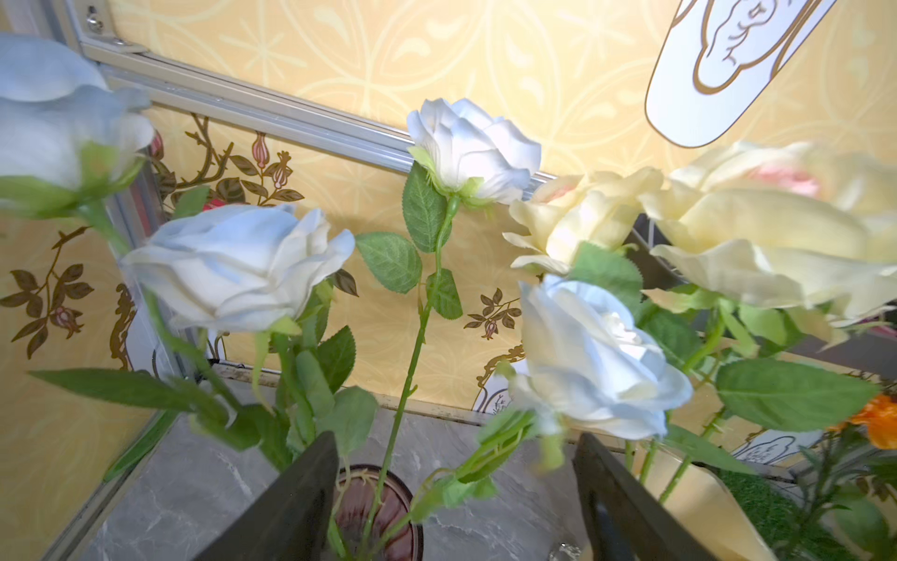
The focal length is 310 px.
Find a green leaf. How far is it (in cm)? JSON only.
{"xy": [786, 396], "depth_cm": 14.7}
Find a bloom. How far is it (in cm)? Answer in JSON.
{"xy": [235, 263], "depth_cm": 12.7}
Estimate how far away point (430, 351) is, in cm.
49.7
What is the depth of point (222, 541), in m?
0.061
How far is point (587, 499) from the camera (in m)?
0.080
